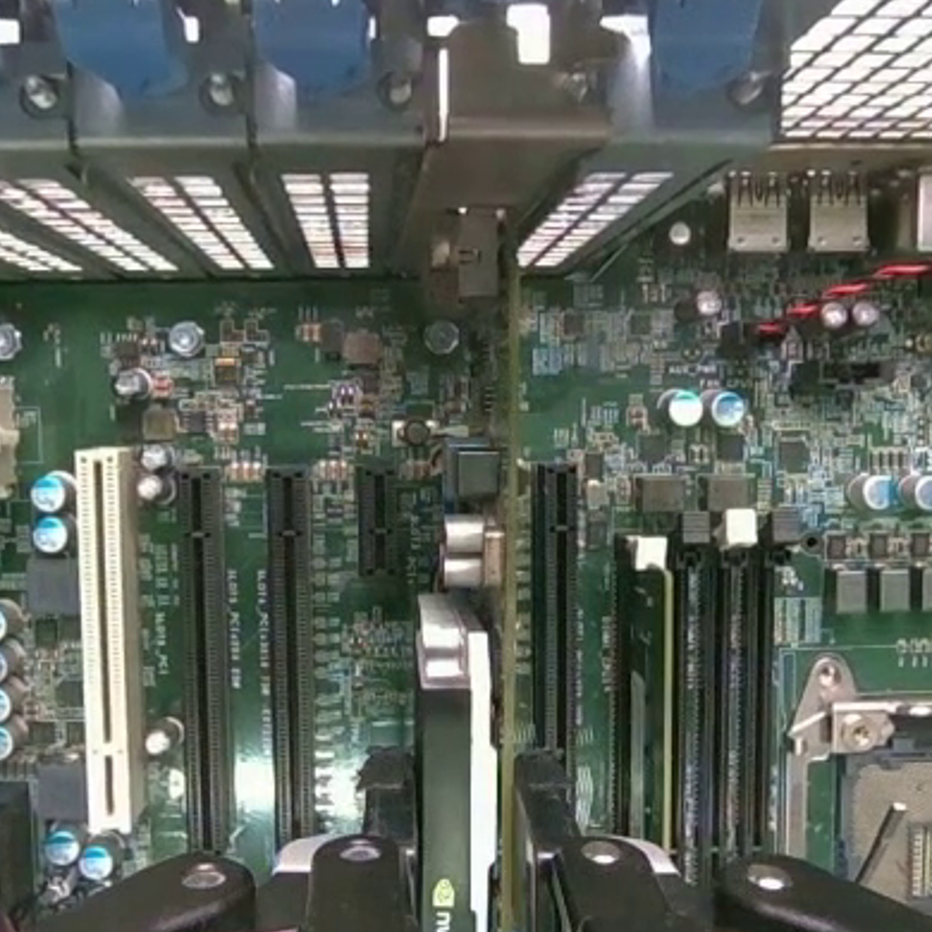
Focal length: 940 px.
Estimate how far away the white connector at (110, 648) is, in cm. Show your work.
Real size ≈ 8.5 cm
Edge pixels: (104, 447), (117, 830)
Size in pixels = √((117 − 104)² + (830 − 447)²) = 383 px
Distance from the camera = focal length × real size / size in pixels = 940 × 8.5 / 383 = 20.9 cm
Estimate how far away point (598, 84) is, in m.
0.110
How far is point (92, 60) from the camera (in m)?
0.099
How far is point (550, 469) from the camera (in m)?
0.217
